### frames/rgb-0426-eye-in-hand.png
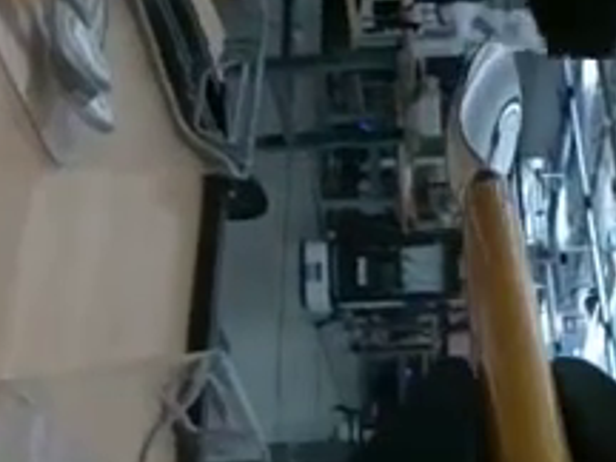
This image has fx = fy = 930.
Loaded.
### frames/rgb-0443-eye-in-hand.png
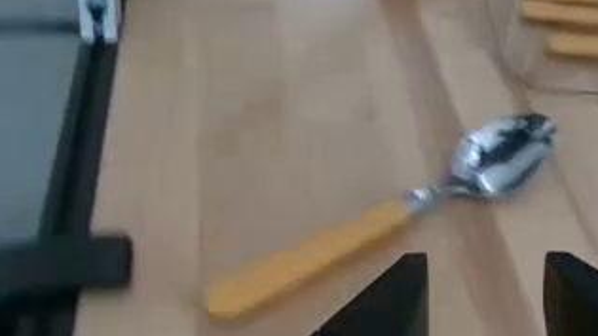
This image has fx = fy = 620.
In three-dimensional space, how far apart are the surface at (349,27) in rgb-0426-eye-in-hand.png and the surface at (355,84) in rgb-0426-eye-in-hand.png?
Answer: 0.57 m
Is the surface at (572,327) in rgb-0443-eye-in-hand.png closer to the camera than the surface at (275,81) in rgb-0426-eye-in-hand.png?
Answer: yes
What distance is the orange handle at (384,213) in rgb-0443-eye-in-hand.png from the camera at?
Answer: 0.28 m
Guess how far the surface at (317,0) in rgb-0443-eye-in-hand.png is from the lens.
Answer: 0.40 m
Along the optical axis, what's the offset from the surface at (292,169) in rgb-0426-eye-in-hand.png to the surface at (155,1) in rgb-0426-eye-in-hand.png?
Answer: -4.01 m
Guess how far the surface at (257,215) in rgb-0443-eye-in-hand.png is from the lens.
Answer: 0.29 m
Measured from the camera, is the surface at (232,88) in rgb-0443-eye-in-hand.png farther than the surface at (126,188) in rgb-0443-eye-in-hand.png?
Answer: yes
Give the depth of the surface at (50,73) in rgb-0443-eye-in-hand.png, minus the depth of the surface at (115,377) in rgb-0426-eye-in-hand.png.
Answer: -0.09 m
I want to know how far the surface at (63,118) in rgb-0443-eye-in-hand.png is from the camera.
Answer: 0.33 m
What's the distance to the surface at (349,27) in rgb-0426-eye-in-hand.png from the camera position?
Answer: 3.71 m
